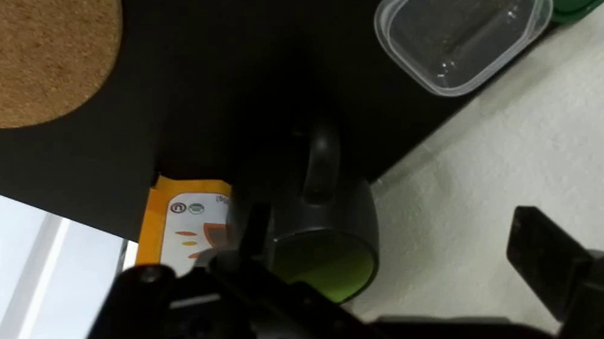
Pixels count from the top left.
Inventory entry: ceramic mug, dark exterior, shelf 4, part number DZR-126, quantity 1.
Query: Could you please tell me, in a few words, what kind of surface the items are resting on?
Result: A flat black surface
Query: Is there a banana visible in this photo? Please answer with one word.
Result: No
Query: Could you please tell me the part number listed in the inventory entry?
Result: The part number listed is DZR-126.
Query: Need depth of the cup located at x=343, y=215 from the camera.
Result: 27.8 cm.
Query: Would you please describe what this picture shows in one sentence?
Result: A dark mug with a green interior lies on its side near an orange and white packet, a clear plastic container and a round cork piece, with black gripper parts in the foreground.
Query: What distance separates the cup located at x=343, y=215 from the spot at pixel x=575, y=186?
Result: 15.3 cm.
